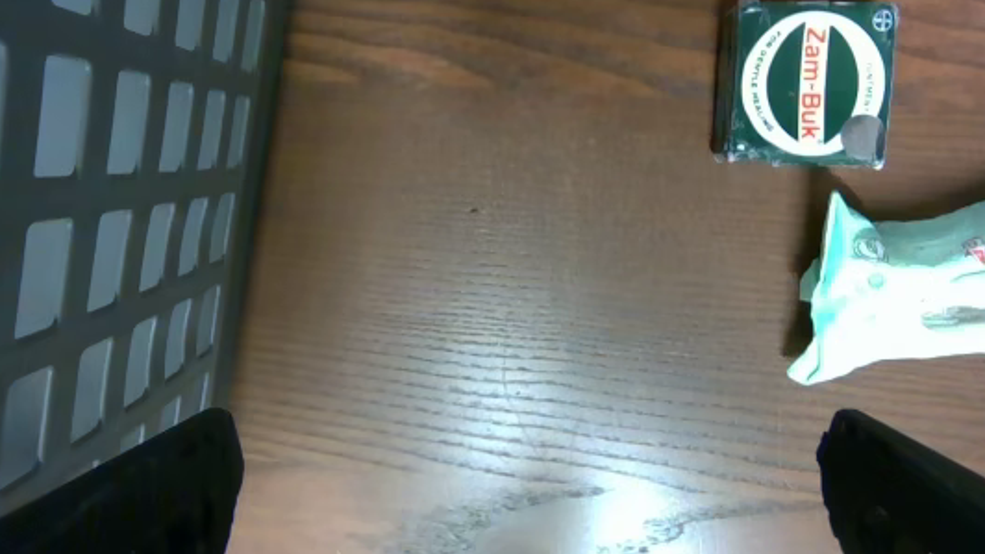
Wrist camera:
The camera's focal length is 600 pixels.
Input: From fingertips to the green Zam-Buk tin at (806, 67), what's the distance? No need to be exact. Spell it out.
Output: Twenty centimetres.
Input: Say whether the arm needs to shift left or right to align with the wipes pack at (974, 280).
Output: Right.
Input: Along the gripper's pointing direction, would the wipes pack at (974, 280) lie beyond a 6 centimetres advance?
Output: Yep.
